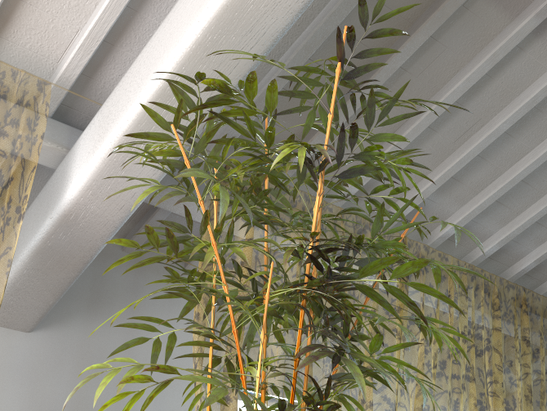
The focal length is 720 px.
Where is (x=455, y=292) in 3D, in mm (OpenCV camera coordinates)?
(2281, 1088, 9117)

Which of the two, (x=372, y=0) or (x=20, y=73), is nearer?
(x=372, y=0)

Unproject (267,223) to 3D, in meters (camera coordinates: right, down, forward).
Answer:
(-0.02, 0.06, 2.23)

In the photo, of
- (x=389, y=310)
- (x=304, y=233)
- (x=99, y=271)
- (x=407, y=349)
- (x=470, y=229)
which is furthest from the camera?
(x=407, y=349)

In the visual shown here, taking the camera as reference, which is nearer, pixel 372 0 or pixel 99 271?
pixel 372 0

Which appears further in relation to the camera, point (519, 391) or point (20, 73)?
point (519, 391)

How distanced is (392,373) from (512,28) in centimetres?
215

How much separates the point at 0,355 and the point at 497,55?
2.89 m

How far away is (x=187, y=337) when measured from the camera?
432 cm

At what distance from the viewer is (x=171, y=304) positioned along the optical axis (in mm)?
4301

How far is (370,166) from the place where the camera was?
7.43 ft

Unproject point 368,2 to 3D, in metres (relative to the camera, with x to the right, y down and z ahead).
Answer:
(0.43, -0.92, 3.31)

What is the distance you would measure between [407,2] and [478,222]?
6.03 feet

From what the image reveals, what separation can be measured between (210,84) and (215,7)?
64cm

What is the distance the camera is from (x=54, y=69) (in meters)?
3.26

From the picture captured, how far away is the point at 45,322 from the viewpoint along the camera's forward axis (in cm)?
379

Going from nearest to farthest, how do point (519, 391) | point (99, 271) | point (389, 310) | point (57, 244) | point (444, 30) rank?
point (389, 310) < point (57, 244) < point (444, 30) < point (99, 271) < point (519, 391)

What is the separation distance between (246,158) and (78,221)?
1056 millimetres

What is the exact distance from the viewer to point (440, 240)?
4.65 meters

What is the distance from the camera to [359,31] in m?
3.42

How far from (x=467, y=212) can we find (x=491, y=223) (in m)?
0.32

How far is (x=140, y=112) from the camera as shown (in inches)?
110

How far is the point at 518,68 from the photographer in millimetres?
3766
